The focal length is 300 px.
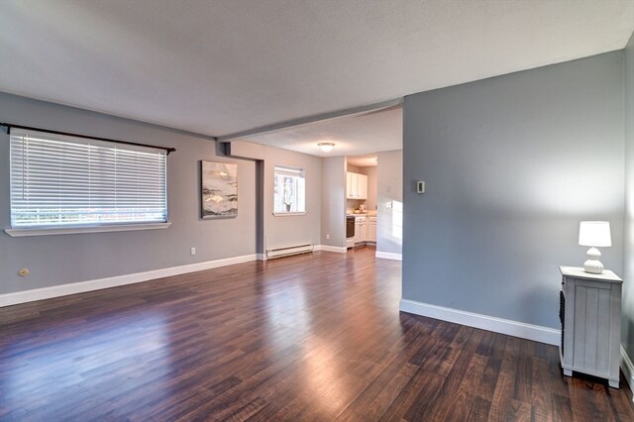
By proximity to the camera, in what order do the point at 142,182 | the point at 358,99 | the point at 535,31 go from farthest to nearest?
the point at 142,182 > the point at 358,99 > the point at 535,31

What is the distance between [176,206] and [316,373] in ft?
13.7

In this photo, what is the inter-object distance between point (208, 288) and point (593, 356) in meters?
4.27

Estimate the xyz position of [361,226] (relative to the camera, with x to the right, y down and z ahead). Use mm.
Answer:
(1325, 461, 9008)

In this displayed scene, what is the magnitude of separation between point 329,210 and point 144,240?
14.8ft

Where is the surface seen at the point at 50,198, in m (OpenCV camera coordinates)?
(-3.53, -0.16, 3.96)

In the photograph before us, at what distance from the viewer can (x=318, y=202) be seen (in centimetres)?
816

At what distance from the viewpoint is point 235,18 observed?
2.08 metres

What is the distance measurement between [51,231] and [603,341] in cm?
584

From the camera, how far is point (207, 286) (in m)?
4.55

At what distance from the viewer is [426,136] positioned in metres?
3.39

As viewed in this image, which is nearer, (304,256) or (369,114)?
(369,114)

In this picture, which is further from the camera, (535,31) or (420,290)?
(420,290)

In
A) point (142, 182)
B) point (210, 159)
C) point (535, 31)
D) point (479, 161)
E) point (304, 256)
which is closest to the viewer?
point (535, 31)

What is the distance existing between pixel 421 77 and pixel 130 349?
12.2 feet

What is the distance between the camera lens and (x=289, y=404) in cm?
189

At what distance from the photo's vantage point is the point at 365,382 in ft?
6.97

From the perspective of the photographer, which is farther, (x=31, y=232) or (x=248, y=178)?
(x=248, y=178)

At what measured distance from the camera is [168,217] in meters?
5.20

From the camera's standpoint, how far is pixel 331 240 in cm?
808

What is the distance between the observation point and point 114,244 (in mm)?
4547

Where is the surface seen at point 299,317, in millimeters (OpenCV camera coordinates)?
(-194, 1193, 3359)

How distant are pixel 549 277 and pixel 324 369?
219 cm
